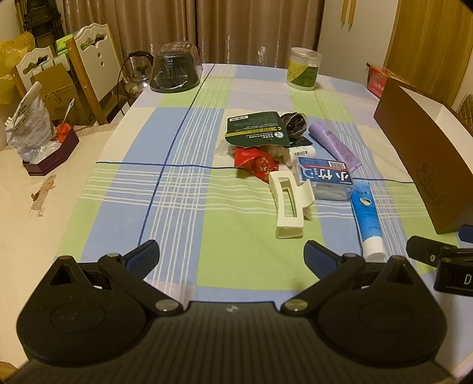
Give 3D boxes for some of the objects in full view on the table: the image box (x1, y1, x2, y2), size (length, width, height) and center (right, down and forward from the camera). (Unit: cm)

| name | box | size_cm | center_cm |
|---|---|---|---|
| white plastic clip | [269, 171, 315, 238] | [8.1, 4.8, 3.3] | [6.6, 1.4, 26.0] |

